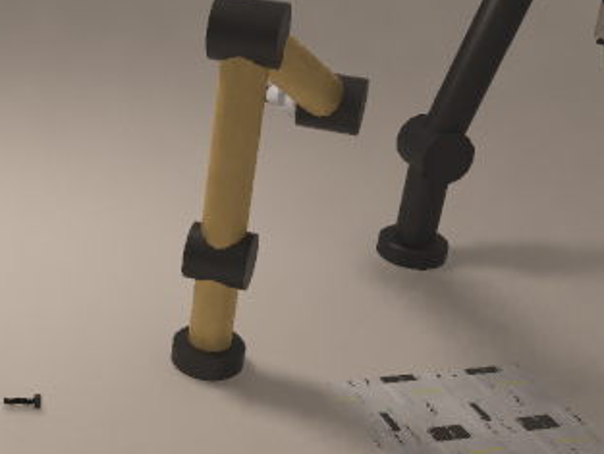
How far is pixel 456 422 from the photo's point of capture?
1298 mm

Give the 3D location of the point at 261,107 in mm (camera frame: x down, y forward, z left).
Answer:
(-139, 1173, 48)

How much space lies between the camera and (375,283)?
163.5 centimetres

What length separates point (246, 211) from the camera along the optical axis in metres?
1.225

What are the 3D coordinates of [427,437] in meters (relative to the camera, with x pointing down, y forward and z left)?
(0.259, 1.255, -0.151)

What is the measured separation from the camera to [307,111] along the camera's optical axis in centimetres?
130.6

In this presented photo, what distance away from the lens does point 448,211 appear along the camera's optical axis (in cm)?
197.3

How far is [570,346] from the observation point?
1537 millimetres

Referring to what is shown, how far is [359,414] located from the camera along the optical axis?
1276 millimetres

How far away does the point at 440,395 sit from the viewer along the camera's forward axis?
135.2 cm

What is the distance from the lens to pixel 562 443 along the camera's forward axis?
129.5 cm

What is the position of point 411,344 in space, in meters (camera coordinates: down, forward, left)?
(0.170, 1.466, -0.154)

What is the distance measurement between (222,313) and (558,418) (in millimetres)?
453
